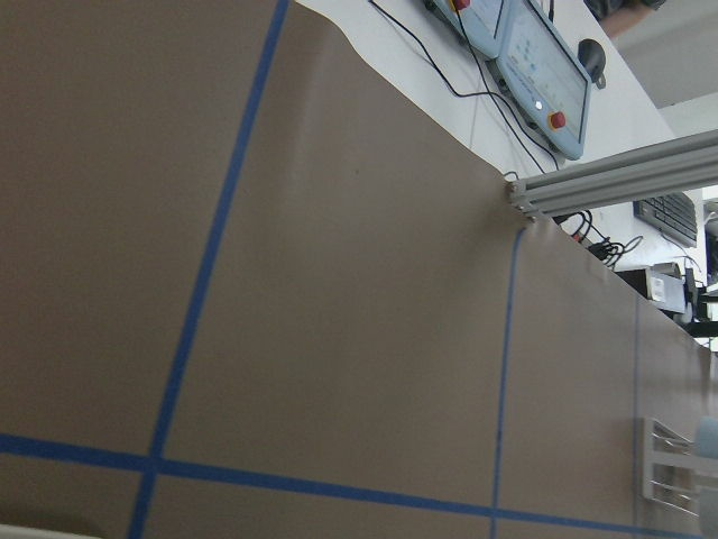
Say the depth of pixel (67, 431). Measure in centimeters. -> 31.7cm
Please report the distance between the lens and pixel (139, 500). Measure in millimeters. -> 340mm
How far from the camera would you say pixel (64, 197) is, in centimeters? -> 33.0cm
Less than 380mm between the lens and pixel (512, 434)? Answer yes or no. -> No
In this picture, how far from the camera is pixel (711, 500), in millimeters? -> 807mm
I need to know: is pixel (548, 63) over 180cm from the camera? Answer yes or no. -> No
